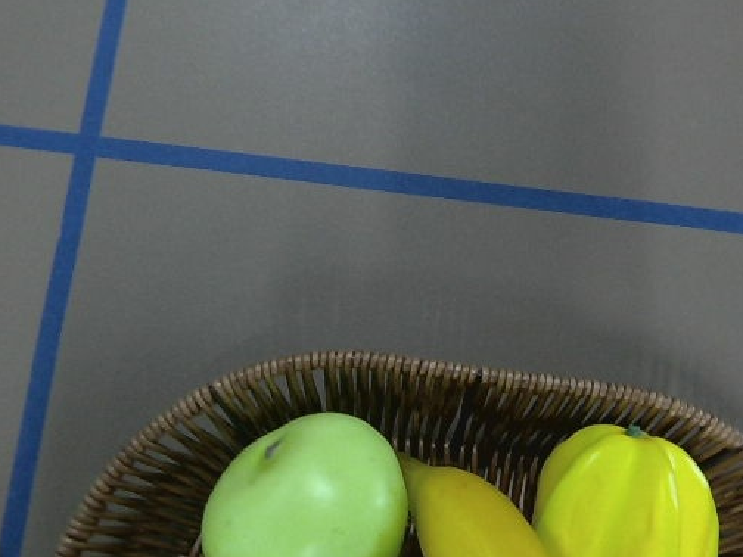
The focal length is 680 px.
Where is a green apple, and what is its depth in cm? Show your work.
Position in the image: (305, 515)
Endpoints: (204, 515), (407, 515)
Size in the image = 407 - 204 = 203 px
True size ≈ 7.4 cm
Depth = focal length · true size / size in the image = 680 · 7.4 / 203 = 24.8 cm
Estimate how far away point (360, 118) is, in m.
0.321
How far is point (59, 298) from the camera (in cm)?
30.7
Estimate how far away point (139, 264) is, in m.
0.310
